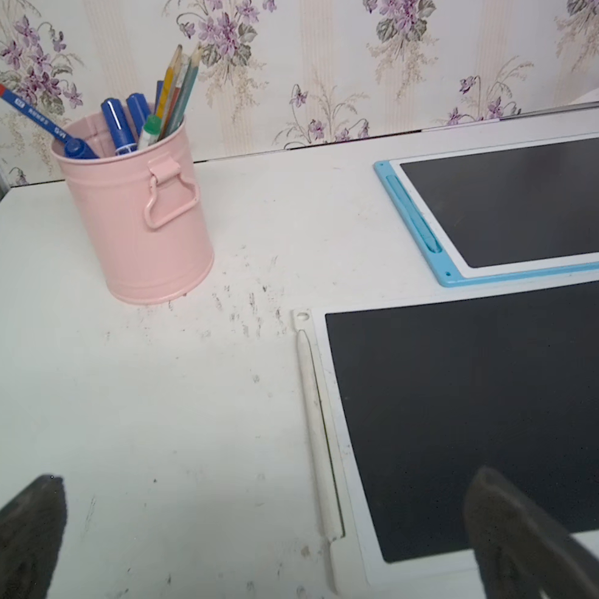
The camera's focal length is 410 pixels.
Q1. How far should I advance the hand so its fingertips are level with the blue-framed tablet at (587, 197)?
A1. 0.277 m

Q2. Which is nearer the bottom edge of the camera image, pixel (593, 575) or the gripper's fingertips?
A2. Pixel (593, 575)

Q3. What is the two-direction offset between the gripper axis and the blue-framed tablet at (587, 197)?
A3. Right: 0.279 m, then down: 0.027 m

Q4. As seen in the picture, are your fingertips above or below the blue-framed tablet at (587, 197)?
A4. Below

